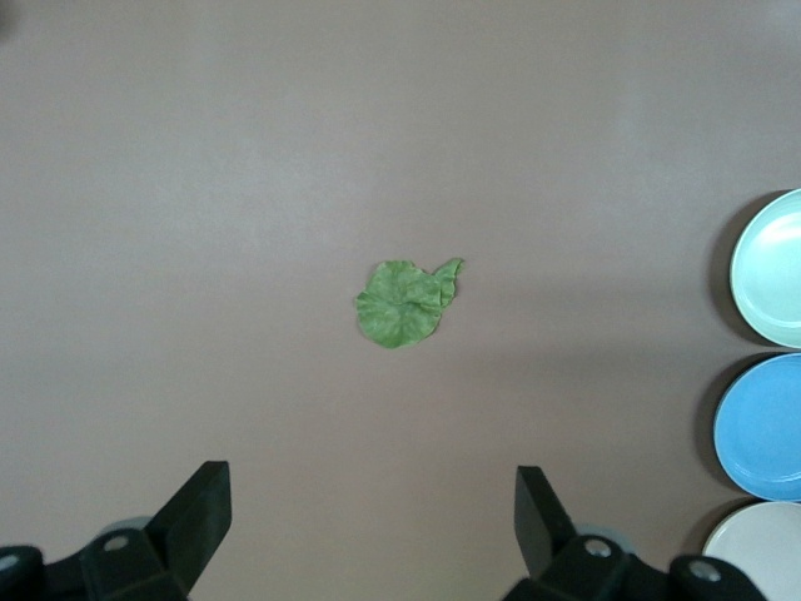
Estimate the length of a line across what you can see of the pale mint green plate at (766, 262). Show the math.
Physical size: about 15.9 cm
Opposite edges: (765, 207), (765, 337)
Size in pixels = 337 - 207 = 130 px
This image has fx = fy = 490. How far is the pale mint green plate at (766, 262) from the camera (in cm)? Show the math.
Distance = focal length * physical size / size in pixels = 490 * 15.9 / 130 = 59.9 cm
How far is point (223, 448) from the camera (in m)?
0.652
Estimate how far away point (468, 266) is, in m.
0.615
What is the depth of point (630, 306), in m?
0.618
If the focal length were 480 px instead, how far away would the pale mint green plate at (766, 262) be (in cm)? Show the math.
Distance = focal length * physical size / size in pixels = 480 * 15.9 / 130 = 58.7 cm
